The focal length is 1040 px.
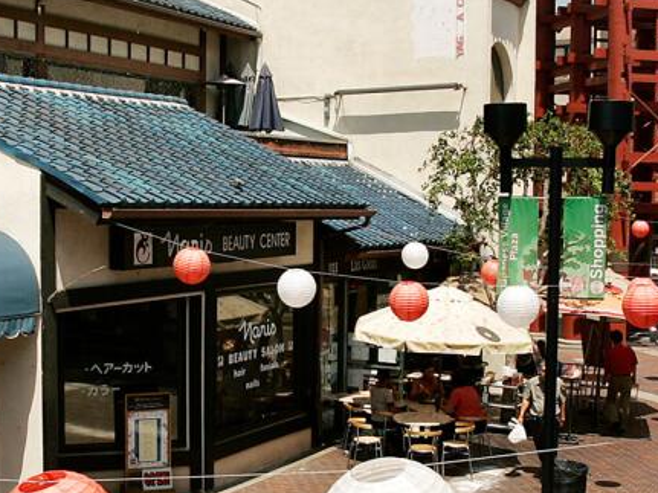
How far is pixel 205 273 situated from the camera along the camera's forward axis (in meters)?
12.2

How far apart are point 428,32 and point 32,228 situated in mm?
12644

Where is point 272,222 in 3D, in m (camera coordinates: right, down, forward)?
(-0.82, -0.38, 15.22)

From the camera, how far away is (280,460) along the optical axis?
53.9 feet

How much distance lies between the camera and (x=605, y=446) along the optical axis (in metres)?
17.6

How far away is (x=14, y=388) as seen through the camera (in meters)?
12.3

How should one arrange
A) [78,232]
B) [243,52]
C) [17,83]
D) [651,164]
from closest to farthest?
1. [78,232]
2. [17,83]
3. [243,52]
4. [651,164]

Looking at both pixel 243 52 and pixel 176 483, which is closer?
pixel 176 483

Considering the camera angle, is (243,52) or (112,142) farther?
(243,52)

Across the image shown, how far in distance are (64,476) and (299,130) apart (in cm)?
1655

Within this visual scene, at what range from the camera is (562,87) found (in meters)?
31.6

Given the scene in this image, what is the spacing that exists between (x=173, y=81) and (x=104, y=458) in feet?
28.3

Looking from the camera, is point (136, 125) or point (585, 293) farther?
point (136, 125)

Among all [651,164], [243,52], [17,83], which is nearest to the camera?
[17,83]

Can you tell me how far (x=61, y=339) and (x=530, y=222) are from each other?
19.6 ft

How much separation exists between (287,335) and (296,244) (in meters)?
1.54

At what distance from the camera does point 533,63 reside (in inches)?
1064

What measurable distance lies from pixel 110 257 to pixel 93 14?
21.2 ft

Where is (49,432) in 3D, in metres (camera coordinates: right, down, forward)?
(-3.19, 2.10, 12.23)

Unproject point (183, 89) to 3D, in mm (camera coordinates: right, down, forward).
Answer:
(-2848, -3110, 20272)

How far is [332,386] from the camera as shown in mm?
18734

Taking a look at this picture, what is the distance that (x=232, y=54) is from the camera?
22.0 m

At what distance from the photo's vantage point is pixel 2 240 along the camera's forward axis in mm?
11959
